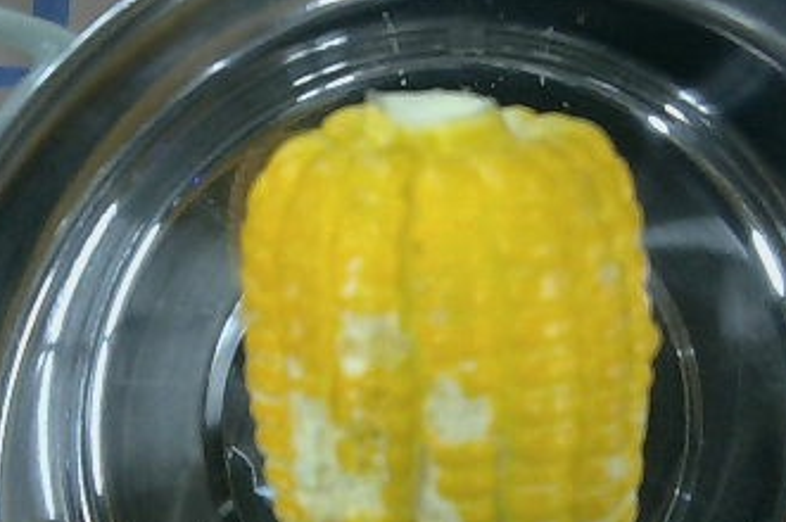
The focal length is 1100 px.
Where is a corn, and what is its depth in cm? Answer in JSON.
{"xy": [454, 338], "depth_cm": 12.1}
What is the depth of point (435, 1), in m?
0.218
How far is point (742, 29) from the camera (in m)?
0.218
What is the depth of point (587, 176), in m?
0.129
